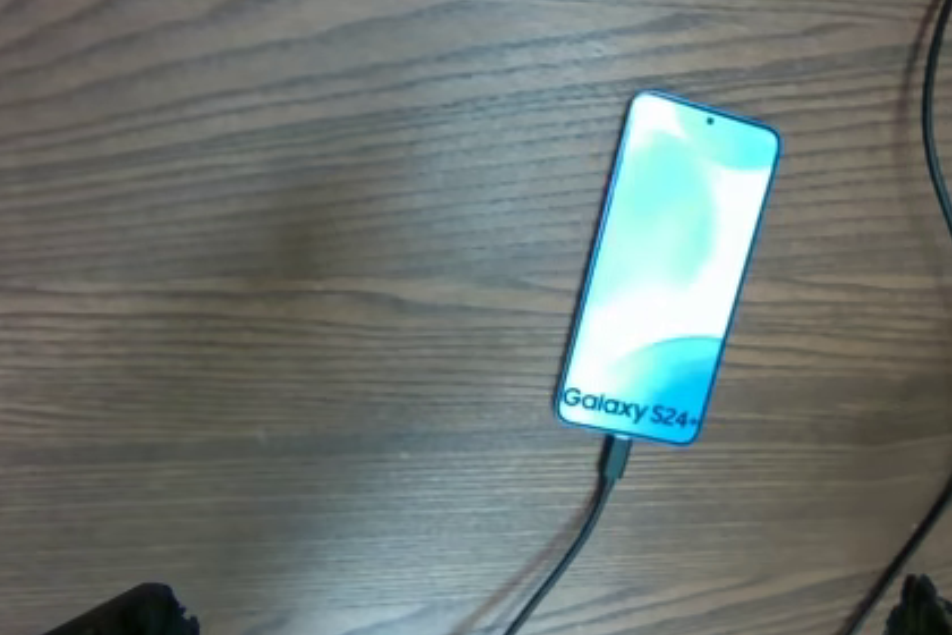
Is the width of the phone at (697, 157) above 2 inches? yes
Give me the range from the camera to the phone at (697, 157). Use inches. around 13.4 inches
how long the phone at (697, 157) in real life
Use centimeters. around 15.8 centimeters
